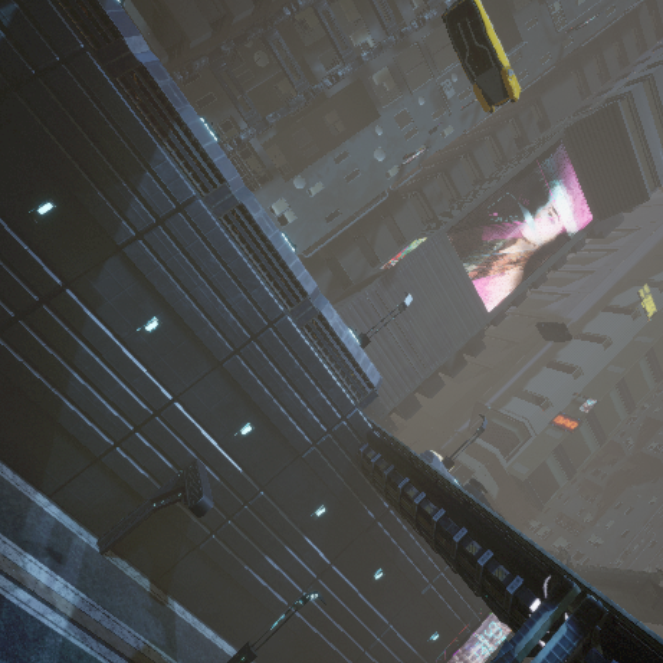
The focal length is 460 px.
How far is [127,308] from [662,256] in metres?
72.0

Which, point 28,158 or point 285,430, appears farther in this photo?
point 285,430

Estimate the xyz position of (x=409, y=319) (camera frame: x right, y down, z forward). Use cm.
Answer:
(628, -87, 3602)

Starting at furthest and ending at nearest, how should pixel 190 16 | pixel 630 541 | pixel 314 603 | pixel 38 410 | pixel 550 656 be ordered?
pixel 630 541 > pixel 190 16 > pixel 314 603 > pixel 38 410 > pixel 550 656

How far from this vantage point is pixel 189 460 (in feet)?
67.5

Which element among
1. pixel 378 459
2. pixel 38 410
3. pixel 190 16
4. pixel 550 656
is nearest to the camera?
pixel 550 656

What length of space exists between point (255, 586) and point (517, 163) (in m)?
36.7

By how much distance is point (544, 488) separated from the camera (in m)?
52.3

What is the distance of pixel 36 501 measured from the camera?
18.4 metres

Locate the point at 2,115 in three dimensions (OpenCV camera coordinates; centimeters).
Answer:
(-1119, -738, 1695)

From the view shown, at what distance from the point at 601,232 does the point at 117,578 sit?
49642mm

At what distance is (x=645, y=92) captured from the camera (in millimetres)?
37141

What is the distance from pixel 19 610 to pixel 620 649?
1592 centimetres

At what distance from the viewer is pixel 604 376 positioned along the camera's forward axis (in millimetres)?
55309

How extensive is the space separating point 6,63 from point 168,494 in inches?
650

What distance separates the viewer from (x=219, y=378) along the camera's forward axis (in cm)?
2072

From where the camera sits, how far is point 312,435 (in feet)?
73.5

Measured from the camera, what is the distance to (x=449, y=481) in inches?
657

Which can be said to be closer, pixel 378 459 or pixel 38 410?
pixel 38 410

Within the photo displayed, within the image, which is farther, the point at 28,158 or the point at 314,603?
the point at 314,603

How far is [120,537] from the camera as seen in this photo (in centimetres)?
1937

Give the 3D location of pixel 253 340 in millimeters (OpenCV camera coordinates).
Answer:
(-3377, 415, 20978)

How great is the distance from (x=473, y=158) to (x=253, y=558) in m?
35.1
